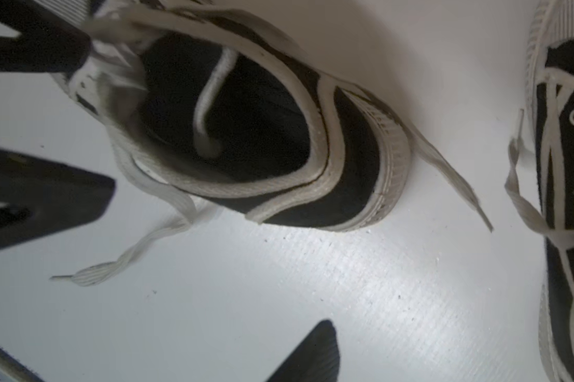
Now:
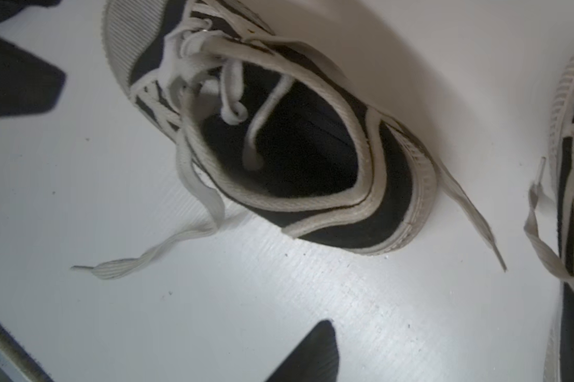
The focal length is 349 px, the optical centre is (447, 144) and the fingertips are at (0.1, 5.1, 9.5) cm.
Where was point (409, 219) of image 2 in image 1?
[381, 190]
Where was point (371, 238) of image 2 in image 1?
[341, 214]
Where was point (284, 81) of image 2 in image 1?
[226, 57]
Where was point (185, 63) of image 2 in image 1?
[111, 46]
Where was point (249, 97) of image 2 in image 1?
[191, 79]
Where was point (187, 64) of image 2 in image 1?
[113, 47]
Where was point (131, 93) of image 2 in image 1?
[71, 91]
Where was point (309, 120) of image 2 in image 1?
[260, 96]
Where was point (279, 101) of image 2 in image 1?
[224, 79]
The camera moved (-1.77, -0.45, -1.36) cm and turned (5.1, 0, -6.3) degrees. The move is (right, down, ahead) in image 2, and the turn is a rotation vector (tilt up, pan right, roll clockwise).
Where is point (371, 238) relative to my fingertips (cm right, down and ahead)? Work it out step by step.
Same point in image 1: (341, 214)
Lens distortion: small
Corrected for the turn = (341, 214) rotated by (-5.1, 0, 6.3) degrees = (330, 234)
Disparity in x = 330 - 371 = -41 px
Pixels from centre = 330 - 447 = -117 px
Depth = (focal length × move right - pixels from centre × move ahead) / disparity = (349 × (-1.77) - (-117) × (-1.36)) / (-41) = (-617.73 - 159.12) / (-41) = -776.85 / (-41) = 18.9 cm
Right of the camera ≈ -4.1 cm
Down from the camera ≈ 4.8 cm
Offset = (right, down, depth) - fingertips = (-4.1, 4.8, 18.9) - (0.1, 5.1, 9.5) = (-4.2, -0.3, 9.4) cm
If I closed now, would that point be between the fingertips? no
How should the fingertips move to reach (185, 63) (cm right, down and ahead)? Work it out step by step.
Same point in image 1: (111, 46)
Lens distortion: small
Corrected for the turn = (111, 46) rotated by (-5.1, 0, 6.3) degrees = (130, 44)
Disparity in x = 130 - 185 = -55 px
Pixels from centre = 130 - 447 = -317 px
Depth = (focal length × move right - pixels from centre × move ahead) / disparity = (349 × (-1.77) - (-317) × (-1.36)) / (-55) = (-617.73 - 431.12) / (-55) = -1048.85 / (-55) = 19.1 cm
Right of the camera ≈ -14.4 cm
Down from the camera ≈ -4.1 cm
Offset = (right, down, depth) - fingertips = (-14.4, -4.1, 19.1) - (0.1, 5.1, 9.5) = (-14.5, -9.2, 9.6) cm
If I closed now, would that point be between the fingertips? no
